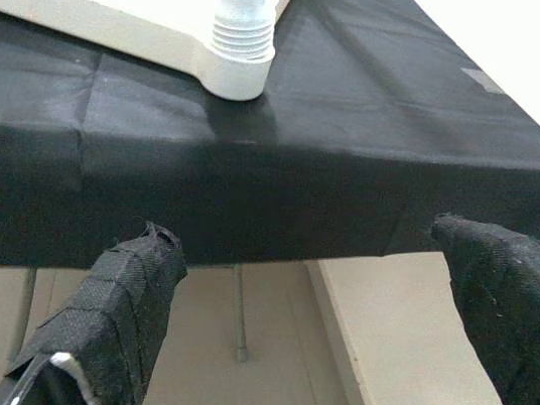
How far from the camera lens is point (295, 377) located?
86.2 centimetres

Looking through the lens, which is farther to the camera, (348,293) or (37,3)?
(348,293)

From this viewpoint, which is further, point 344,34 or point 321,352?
point 321,352

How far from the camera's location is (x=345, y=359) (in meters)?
0.869

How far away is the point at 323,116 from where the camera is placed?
0.939 feet

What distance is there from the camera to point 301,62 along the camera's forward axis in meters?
0.342

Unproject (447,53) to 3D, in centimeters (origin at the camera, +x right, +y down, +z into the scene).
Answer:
(20.2, -16.9, 46.1)

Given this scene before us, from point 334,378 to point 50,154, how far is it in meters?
0.822

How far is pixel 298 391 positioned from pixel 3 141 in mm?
791

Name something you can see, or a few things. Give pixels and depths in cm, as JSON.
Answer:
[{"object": "threaded socket", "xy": [242, 42], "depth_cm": 23.7}]

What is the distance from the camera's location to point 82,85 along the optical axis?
0.238 m

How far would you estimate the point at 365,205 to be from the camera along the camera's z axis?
0.922 feet

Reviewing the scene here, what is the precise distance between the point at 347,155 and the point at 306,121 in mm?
37

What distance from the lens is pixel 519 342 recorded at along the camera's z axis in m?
0.072

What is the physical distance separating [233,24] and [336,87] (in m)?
0.120

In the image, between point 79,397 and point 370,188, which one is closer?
point 79,397

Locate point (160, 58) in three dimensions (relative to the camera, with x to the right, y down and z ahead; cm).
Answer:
(-7.0, -9.2, 26.6)

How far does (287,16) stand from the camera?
415 mm
